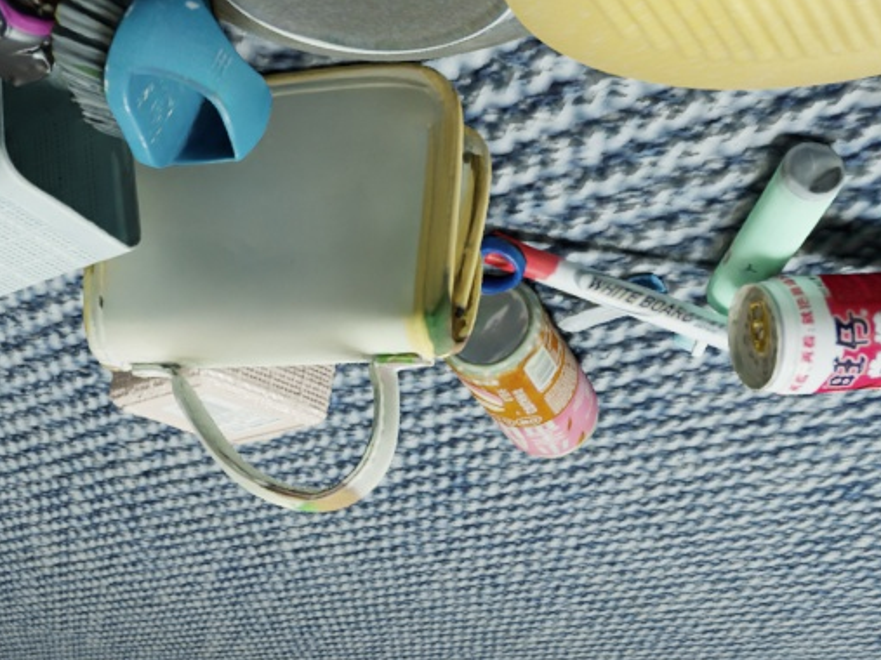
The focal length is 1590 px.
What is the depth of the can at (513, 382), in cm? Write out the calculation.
Edge pixels: (481, 297), (590, 434)
Actual size ~ 9.6 cm
Size in the image = sqrt((590 - 481)**2 + (434 - 297)**2) = 175 px
Depth = focal length * actual size / size in the image = 1590 * 9.6 / 175 = 87.2 cm
